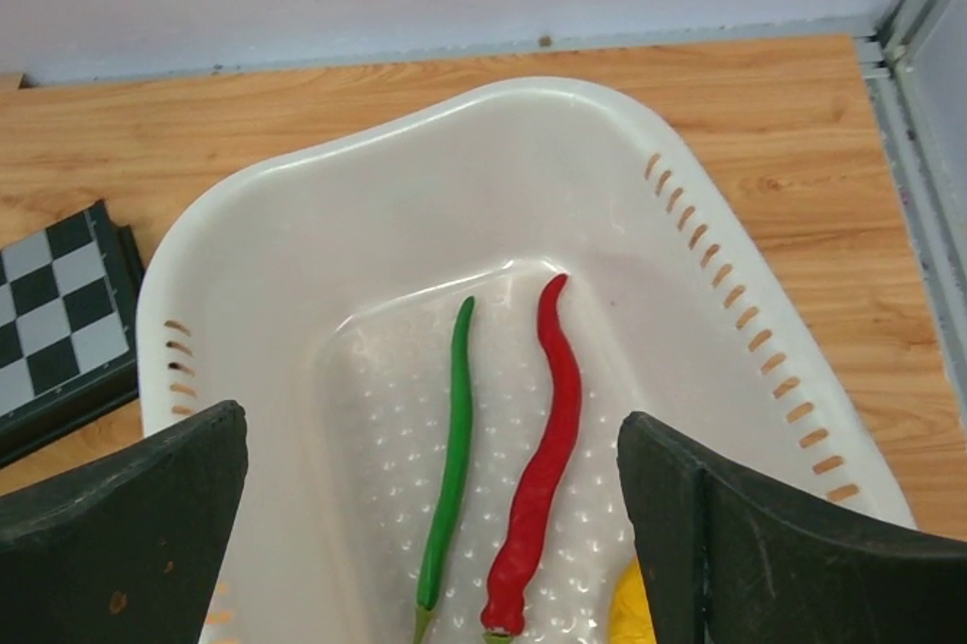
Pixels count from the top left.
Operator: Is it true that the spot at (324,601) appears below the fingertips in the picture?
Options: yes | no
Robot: yes
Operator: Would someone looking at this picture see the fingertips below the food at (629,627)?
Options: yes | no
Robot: no
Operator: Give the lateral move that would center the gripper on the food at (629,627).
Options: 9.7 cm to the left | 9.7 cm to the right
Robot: 9.7 cm to the right
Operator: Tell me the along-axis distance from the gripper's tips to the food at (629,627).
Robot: 1.0 cm
